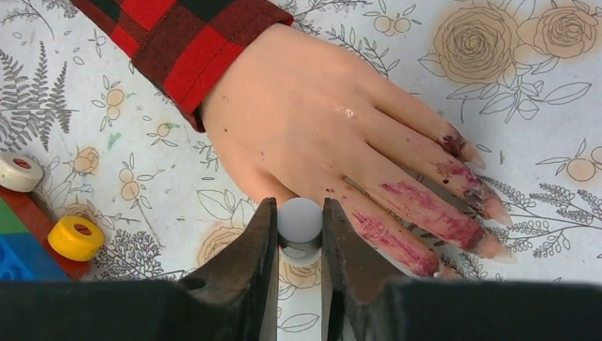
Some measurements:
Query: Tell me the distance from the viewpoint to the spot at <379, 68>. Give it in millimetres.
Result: Maybe 214 millimetres.
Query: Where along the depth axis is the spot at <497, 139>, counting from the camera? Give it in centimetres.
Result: Estimated at 19.5 centimetres.
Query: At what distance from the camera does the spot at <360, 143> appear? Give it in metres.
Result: About 0.178 metres from the camera.
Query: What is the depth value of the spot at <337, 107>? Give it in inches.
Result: It's 7.0 inches away.
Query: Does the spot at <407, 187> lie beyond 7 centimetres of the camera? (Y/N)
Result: Y.
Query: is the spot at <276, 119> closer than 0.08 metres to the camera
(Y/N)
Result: N.
